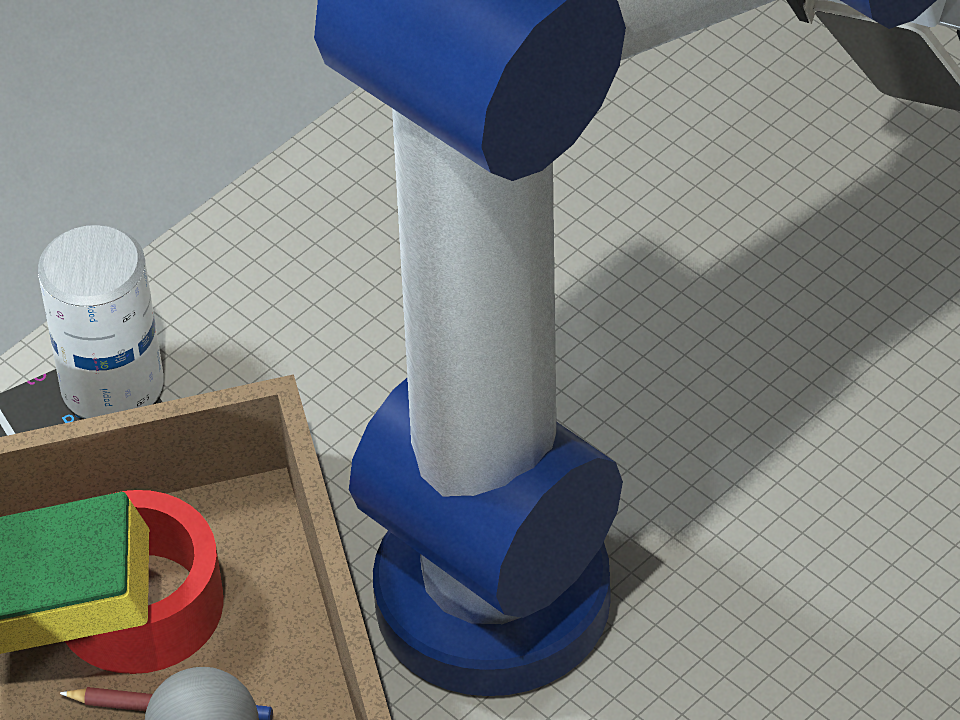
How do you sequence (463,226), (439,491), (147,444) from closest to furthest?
(463,226) → (439,491) → (147,444)

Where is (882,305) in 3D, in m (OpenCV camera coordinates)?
(0.258, -0.035, 2.532)

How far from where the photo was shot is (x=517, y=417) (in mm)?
2201

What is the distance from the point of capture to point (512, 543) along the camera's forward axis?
87.91 inches

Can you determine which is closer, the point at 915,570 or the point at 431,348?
the point at 431,348

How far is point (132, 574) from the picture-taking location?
7.547ft

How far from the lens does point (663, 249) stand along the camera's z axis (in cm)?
257.0

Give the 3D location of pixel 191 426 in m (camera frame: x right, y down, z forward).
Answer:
(-0.176, 0.041, 2.410)

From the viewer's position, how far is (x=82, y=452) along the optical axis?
240.3cm

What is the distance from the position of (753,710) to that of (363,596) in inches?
9.84

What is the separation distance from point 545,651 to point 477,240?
1.116 feet

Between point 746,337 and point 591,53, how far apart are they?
541 millimetres

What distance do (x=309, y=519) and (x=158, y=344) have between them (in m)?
0.188

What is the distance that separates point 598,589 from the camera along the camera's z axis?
2352 millimetres

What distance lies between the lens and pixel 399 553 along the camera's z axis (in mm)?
2375

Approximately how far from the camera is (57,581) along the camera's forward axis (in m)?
2.297

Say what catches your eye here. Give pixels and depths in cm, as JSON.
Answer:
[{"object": "phone", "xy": [895, 56], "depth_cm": 243.3}]

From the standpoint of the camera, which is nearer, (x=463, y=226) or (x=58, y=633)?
(x=463, y=226)
